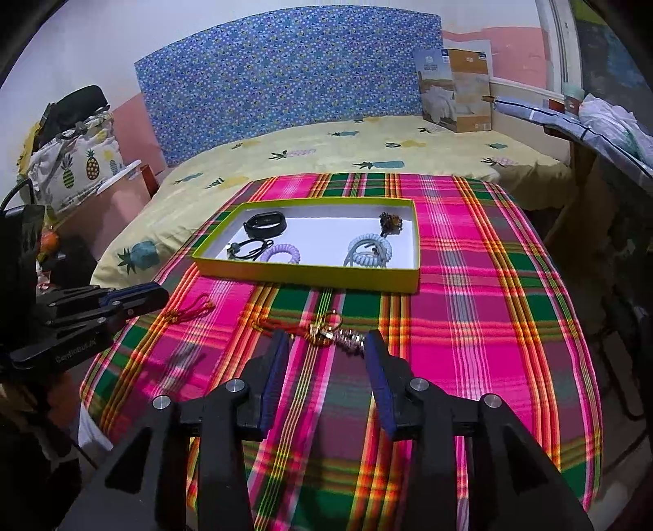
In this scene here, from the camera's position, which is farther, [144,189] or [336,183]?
[144,189]

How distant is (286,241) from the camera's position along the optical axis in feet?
1.14

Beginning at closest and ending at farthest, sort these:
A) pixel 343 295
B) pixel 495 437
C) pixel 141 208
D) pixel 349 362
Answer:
1. pixel 495 437
2. pixel 349 362
3. pixel 343 295
4. pixel 141 208

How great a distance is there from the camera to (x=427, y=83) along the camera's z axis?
1.12 m

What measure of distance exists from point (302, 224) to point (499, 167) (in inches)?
30.37

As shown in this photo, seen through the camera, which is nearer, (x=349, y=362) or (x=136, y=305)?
(x=136, y=305)

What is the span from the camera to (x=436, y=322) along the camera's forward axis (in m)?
0.22

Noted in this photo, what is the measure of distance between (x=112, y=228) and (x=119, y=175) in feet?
0.78

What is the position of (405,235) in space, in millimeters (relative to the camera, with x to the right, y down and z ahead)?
(107, -51, 319)

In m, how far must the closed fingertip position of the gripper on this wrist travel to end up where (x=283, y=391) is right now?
0.09

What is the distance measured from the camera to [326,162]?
0.81 meters

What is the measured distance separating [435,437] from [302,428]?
0.14m

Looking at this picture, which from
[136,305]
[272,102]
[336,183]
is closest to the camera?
[136,305]

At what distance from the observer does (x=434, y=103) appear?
1.18 metres

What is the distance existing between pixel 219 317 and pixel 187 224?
1.611 feet

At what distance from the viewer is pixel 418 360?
193 mm

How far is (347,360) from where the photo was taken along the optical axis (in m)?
0.21

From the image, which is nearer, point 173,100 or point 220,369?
point 220,369

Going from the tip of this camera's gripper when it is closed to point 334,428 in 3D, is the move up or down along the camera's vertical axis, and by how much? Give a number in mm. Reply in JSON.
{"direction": "down", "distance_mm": 77}

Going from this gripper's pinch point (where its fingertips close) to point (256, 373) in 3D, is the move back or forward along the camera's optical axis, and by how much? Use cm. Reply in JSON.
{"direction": "back", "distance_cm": 4.7}

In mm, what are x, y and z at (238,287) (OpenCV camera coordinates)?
(-105, 16, 292)

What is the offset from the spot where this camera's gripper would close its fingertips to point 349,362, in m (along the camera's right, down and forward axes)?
(0.020, 0.038, 0.075)

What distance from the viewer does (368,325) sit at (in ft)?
0.75

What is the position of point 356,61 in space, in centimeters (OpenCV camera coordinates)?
(19.1, -127.2, 109.7)

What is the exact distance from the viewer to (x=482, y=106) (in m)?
1.00

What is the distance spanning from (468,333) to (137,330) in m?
0.38

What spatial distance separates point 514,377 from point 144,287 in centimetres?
32.8
